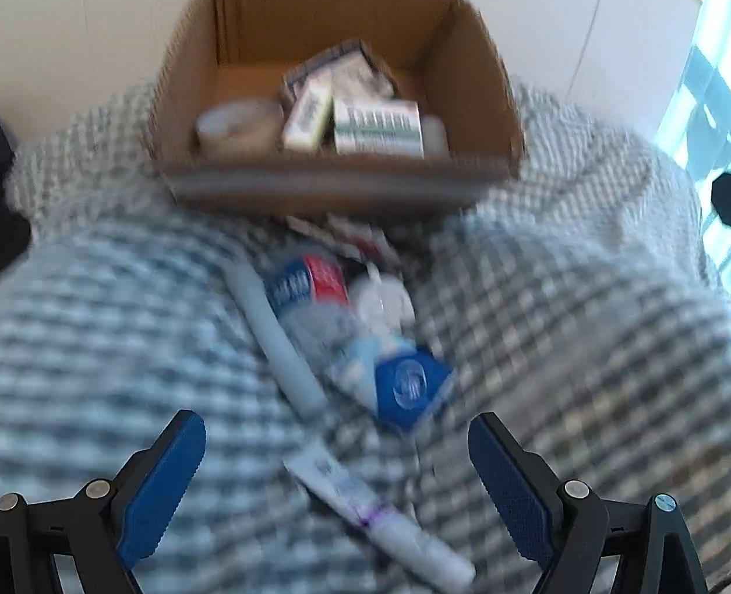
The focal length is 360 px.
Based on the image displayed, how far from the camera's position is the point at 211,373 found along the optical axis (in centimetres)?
16.4

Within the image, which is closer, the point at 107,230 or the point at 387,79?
the point at 107,230

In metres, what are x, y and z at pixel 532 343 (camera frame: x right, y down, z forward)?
(0.098, 0.026, 0.194)

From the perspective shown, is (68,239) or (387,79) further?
(387,79)

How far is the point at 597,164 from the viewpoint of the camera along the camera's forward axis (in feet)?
1.37

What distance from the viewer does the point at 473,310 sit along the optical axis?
0.771ft

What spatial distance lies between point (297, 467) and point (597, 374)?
163 millimetres

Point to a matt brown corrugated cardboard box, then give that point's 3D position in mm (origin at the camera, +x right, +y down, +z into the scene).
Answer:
[338,174], at (-17, -81, 228)

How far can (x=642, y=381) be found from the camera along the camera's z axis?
13.8 cm

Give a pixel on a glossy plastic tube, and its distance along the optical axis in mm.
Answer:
(379,518), 144 mm

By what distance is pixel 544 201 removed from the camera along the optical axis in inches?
15.62

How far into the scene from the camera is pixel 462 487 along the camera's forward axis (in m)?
0.16

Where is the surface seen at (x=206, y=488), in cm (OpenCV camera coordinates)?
(-6.7, 8.2, 12.7)

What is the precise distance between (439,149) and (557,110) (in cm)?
28.3

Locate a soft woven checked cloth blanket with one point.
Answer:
(554, 326)

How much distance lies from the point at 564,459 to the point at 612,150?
50.2cm

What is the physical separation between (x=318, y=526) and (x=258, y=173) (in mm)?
205

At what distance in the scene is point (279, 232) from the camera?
291 mm

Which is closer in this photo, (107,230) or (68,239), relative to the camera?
(68,239)

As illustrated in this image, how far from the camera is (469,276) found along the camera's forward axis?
255 mm
